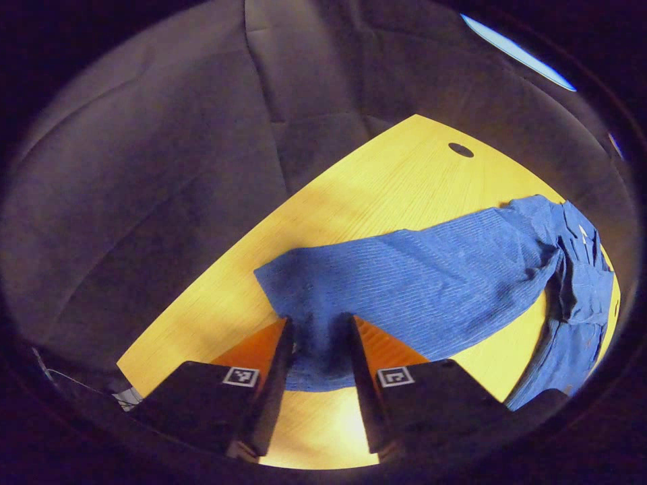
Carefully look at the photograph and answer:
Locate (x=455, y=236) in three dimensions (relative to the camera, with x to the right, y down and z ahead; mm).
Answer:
(139, -8, 197)

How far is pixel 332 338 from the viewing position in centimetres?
13.8

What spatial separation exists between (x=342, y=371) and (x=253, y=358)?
0.070 meters

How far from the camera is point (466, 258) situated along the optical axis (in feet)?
0.596

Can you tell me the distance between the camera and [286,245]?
19.7cm

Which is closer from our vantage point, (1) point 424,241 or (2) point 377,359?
(2) point 377,359

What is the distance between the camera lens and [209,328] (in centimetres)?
14.8

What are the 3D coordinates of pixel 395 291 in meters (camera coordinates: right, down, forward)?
(0.059, 0.044, 0.163)

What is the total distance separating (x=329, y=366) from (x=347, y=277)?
81mm

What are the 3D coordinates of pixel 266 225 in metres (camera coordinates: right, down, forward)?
(-0.057, -0.019, 0.210)

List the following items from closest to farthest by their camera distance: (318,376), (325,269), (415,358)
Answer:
(415,358) → (318,376) → (325,269)

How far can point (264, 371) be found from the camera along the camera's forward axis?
0.074m

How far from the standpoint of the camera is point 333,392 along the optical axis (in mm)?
118

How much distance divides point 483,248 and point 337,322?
18.0 centimetres

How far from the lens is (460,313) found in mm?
147

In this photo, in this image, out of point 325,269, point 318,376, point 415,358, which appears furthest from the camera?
point 325,269

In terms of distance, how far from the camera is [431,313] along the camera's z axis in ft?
0.491

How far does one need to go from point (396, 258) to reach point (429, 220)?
79 millimetres

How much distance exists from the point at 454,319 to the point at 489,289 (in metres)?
0.056

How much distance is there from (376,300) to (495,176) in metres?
0.361

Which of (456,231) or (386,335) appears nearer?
(386,335)

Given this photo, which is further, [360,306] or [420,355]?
[360,306]

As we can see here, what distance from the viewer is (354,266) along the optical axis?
176 millimetres
